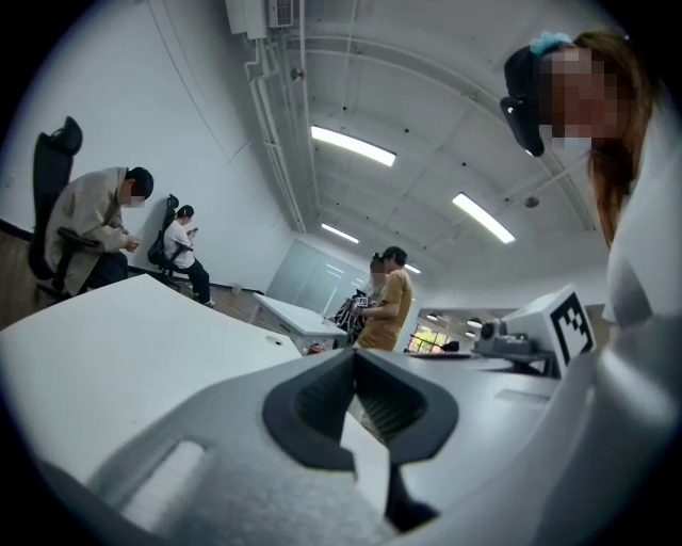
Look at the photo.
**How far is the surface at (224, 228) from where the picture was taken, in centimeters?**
about 242.6cm

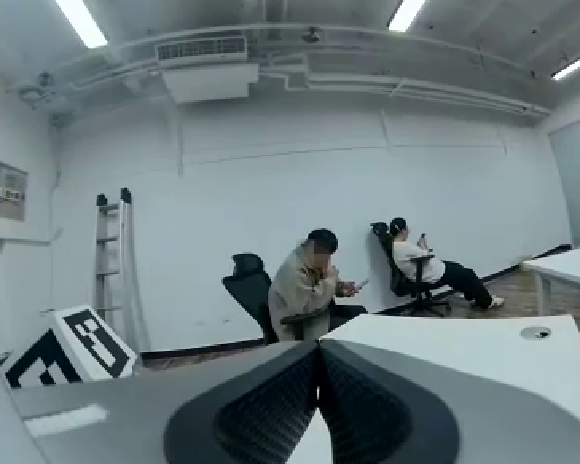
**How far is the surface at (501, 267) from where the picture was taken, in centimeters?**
about 266.1cm

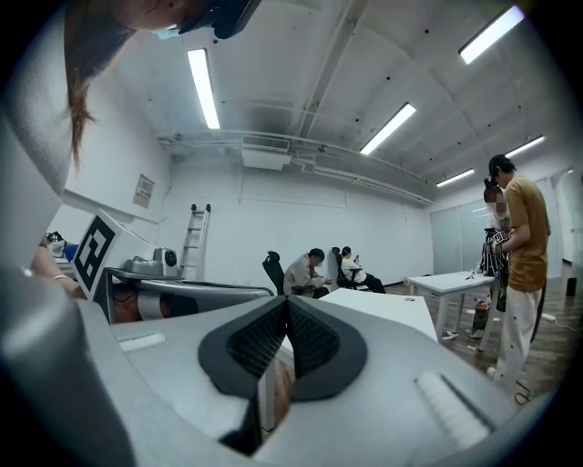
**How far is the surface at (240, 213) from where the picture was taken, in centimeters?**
about 266.9cm

